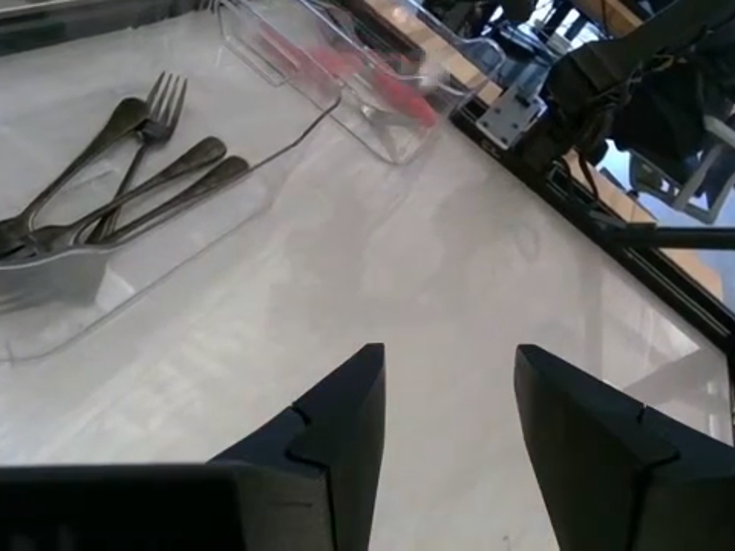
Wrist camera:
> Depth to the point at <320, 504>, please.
Roughly 5.7 centimeters
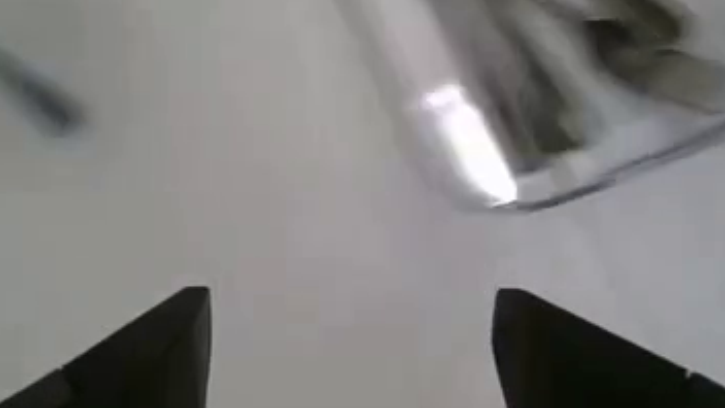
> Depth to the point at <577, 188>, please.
Roughly 31.8 centimeters
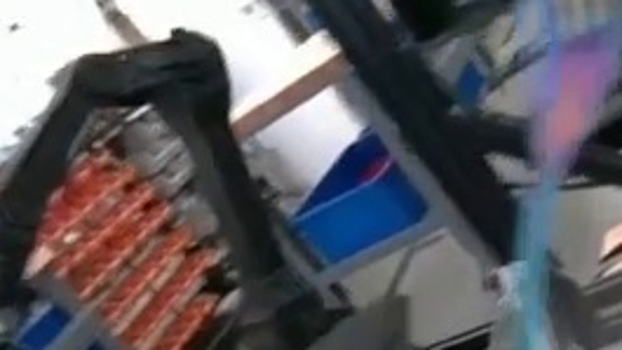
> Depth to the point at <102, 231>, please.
Roughly 411.0 centimeters
